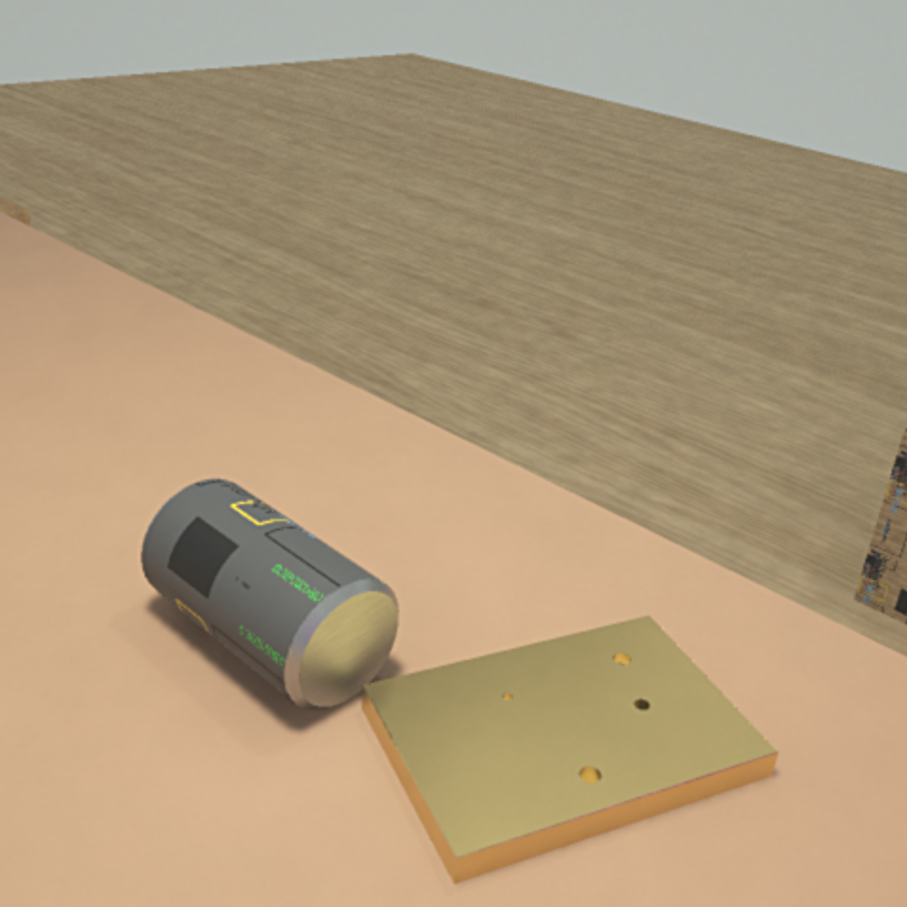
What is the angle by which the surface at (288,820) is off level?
around 0°
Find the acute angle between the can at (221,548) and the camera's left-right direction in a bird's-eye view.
around 45°
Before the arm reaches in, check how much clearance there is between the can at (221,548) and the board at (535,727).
around 0.5 centimeters
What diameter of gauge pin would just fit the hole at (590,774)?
around 0.9 centimeters
